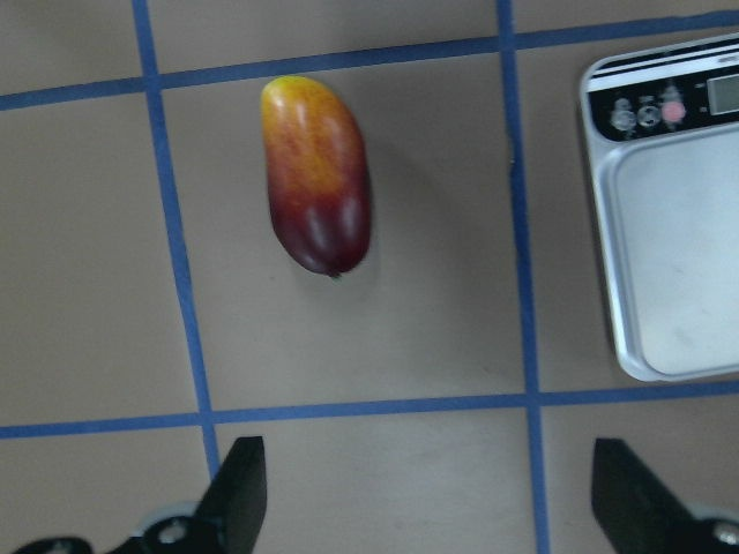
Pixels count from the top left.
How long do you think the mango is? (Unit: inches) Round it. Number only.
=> 5
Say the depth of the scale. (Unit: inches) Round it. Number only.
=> 13
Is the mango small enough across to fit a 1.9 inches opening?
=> No
